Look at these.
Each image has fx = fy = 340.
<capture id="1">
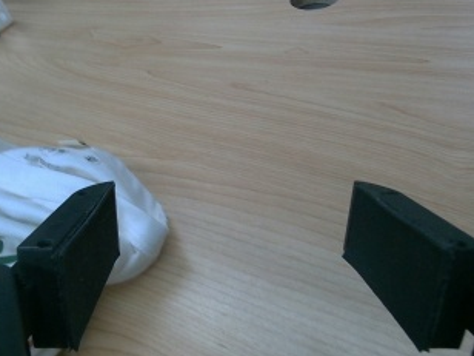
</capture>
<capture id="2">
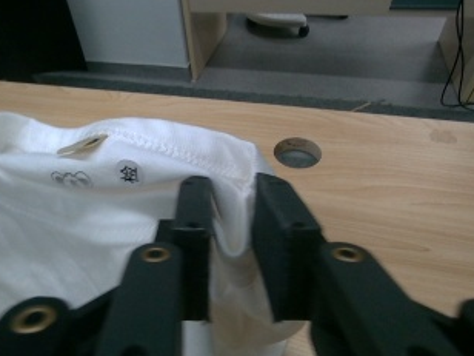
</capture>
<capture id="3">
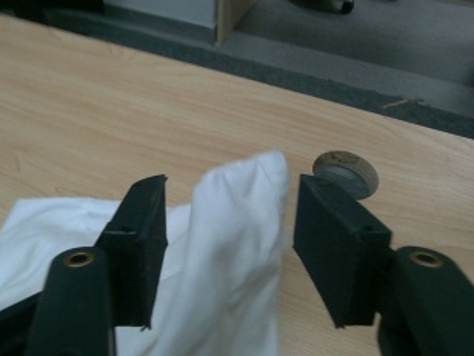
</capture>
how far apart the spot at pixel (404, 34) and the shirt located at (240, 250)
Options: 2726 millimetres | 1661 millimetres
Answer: 1661 millimetres
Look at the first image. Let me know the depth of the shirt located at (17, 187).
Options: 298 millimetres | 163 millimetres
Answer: 163 millimetres
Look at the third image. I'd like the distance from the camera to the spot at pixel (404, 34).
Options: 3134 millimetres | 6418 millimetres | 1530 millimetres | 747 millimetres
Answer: 1530 millimetres
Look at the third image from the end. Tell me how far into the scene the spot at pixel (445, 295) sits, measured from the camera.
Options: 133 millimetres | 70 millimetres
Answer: 70 millimetres
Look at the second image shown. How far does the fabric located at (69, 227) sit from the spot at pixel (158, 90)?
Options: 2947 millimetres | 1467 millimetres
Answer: 1467 millimetres
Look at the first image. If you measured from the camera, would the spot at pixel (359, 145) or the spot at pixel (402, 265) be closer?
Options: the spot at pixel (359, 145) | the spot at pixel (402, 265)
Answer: the spot at pixel (402, 265)
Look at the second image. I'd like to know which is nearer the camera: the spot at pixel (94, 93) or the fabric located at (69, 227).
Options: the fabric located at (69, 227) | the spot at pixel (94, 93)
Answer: the fabric located at (69, 227)
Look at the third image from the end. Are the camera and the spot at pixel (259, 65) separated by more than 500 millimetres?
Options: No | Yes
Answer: No
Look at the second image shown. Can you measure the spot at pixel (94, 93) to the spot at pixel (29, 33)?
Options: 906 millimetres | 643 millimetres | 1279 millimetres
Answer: 1279 millimetres
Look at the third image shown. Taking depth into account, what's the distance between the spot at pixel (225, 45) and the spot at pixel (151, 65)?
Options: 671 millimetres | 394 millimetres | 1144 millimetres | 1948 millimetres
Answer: 1144 millimetres
